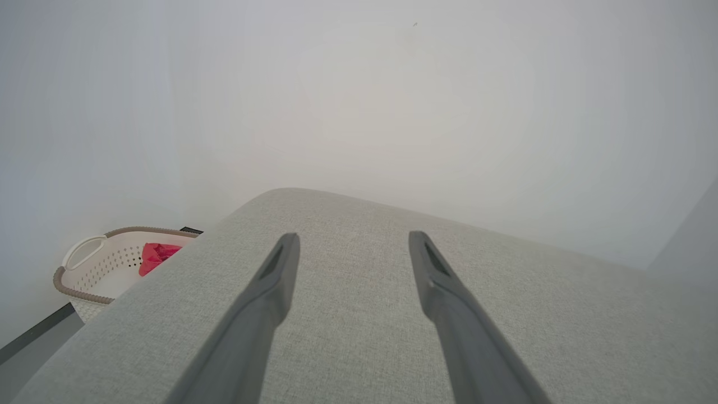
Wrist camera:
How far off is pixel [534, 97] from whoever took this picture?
about 51.6 cm

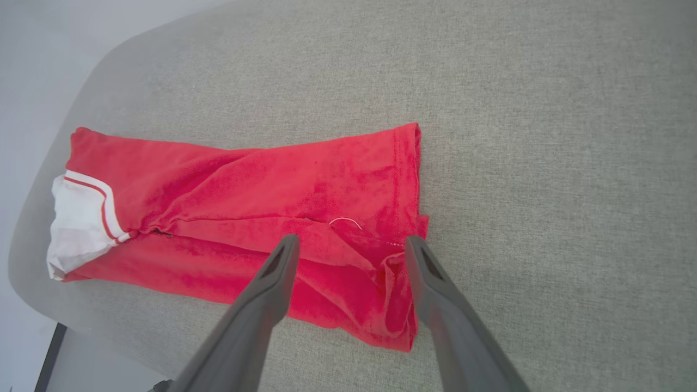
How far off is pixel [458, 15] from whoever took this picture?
about 23.1 cm

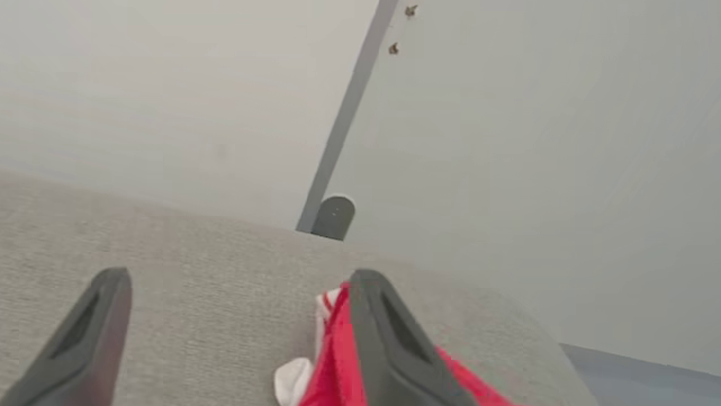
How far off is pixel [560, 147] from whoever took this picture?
about 73.4 cm

